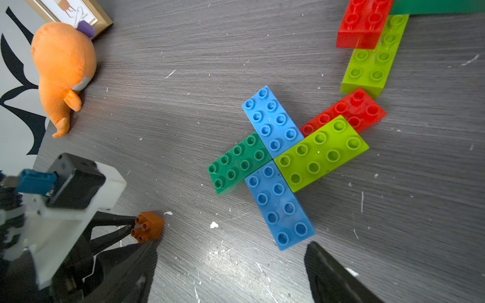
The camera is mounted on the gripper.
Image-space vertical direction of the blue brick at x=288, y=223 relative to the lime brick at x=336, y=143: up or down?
down
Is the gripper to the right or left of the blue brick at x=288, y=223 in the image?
left
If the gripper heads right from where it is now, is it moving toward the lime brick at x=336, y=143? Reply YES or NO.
YES
